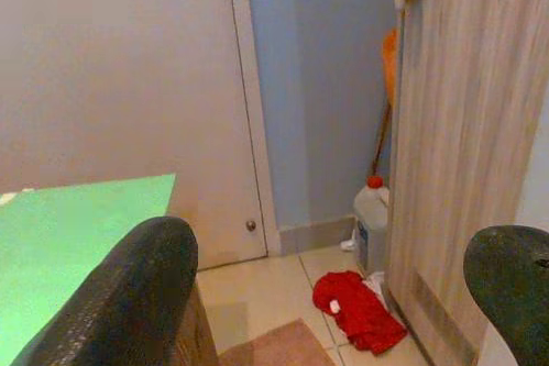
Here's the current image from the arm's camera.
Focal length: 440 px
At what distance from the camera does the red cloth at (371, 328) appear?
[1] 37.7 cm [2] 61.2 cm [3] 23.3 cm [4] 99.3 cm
[4]

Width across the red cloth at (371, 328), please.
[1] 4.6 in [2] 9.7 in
[1]

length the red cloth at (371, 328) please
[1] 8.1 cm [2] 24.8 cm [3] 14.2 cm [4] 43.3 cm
[2]

